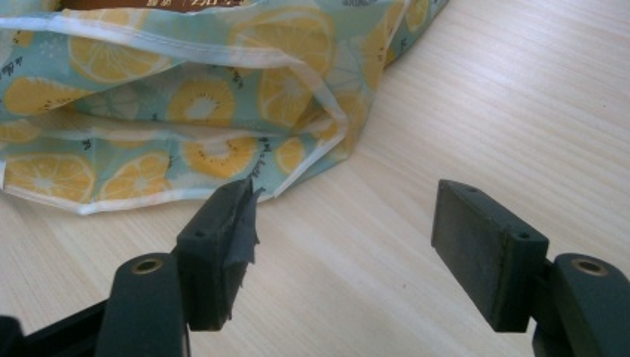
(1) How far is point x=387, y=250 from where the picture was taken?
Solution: 0.163 m
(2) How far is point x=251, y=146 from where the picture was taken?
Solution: 0.193 m
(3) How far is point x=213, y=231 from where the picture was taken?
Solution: 0.068 m
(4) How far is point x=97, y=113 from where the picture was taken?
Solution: 0.202 m
